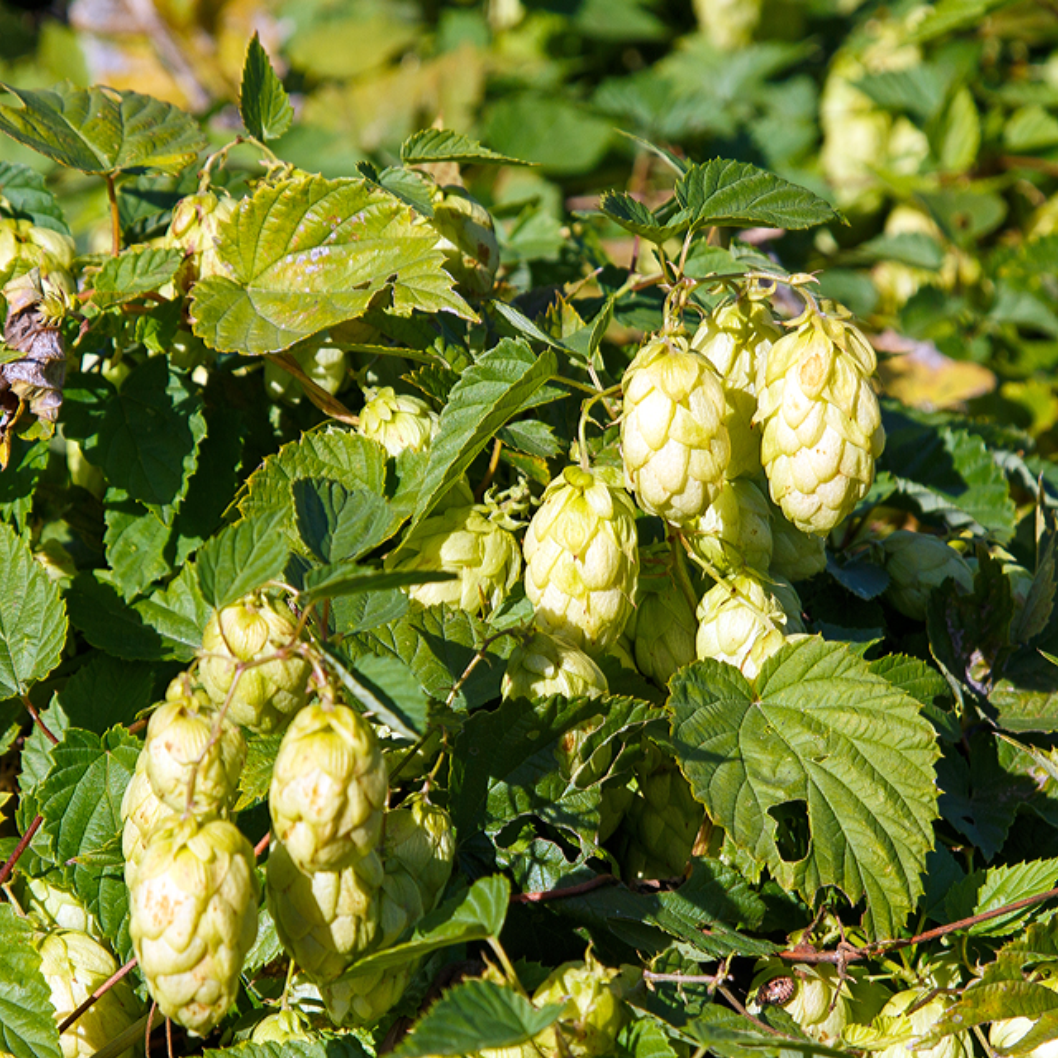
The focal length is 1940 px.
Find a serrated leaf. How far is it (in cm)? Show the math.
Location: (815, 771)
Endpoints: (698, 662), (919, 872)
Size in pixels = √((919 - 698)² + (872 - 662)²) = 305 px
Physical size ≈ 5.5 cm
Depth = focal length × physical size / size in pixels = 1940 × 5.5 / 305 = 35.0 cm
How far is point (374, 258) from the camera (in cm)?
38.1
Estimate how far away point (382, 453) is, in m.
0.37
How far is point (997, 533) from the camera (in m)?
0.45
